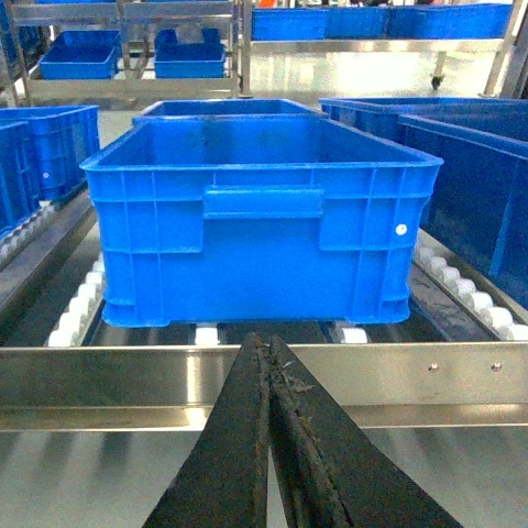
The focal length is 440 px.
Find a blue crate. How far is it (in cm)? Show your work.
Location: (301, 200)
Endpoints: (99, 222), (419, 218)
Span in the image = √((419 − 99)² + (222 − 218)²) = 320 px
Real span ≈ 29.0 cm
Distance = focal length × real span ÷ span in the image = 440 × 29.0 ÷ 320 = 39.9 cm
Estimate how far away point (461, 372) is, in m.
0.40
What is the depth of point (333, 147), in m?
0.69
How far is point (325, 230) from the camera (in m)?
0.40
